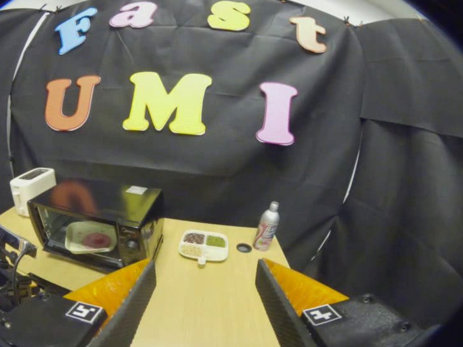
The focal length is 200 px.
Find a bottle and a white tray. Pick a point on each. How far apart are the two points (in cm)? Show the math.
Bottle: at (270, 217), depth ≈ 64.6 cm
White tray: at (214, 254), depth ≈ 61.4 cm
Offset across the image ≈ 23.0 cm
Depth offset = 64.6 - 61.4 = 3.2 cm
Straight-line distance = √(offset across the image² + depth offset²) = √(23.0² + 3.2²) = 23.2 cm
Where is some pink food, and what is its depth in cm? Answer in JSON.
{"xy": [95, 241], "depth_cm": 48.5}
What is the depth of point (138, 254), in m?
0.42
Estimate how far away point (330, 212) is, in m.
0.83
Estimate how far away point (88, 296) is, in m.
0.08
